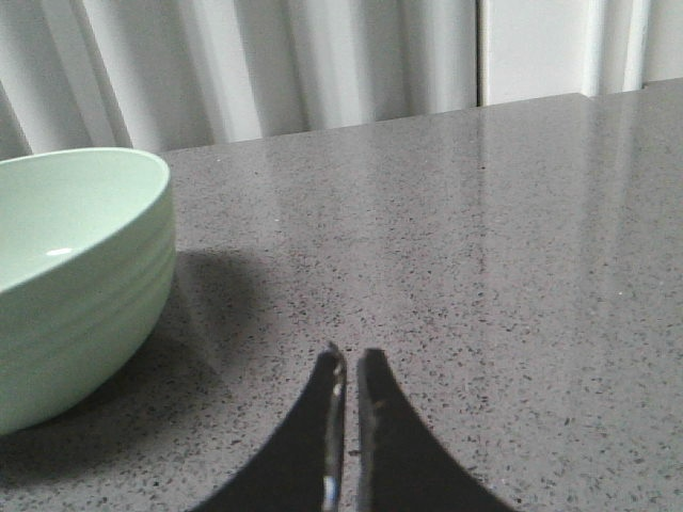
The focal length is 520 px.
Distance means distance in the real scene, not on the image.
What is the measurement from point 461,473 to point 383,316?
0.23 meters

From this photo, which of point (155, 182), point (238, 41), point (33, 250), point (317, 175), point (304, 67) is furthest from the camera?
point (304, 67)

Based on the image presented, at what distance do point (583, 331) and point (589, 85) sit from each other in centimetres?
43.8

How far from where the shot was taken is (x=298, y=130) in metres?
0.69

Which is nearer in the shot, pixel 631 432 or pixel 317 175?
pixel 631 432

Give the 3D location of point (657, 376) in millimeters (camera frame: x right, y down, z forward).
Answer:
(137, 58, 232)

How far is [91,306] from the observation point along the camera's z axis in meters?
0.21

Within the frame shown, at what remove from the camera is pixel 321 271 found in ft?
1.15

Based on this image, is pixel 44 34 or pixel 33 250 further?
pixel 44 34

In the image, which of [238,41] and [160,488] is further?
[238,41]

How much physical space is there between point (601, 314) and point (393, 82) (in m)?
0.45

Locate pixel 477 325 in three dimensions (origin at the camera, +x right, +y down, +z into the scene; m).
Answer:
(0.070, 0.043, 0.278)

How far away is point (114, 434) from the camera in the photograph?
24.6cm

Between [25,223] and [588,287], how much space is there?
1.132 feet

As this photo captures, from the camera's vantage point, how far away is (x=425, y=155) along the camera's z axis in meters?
0.52

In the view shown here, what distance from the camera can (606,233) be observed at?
13.50 inches

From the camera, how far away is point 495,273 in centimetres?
31.9

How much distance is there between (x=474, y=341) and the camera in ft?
0.88

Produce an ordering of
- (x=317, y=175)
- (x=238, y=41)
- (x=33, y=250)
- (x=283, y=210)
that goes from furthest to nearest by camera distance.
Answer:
(x=238, y=41) → (x=317, y=175) → (x=283, y=210) → (x=33, y=250)

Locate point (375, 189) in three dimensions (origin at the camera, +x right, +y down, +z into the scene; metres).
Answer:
(0.026, -0.049, 0.461)

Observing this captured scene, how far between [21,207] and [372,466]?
340mm

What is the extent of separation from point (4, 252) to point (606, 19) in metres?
0.60

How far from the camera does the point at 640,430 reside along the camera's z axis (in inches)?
8.22
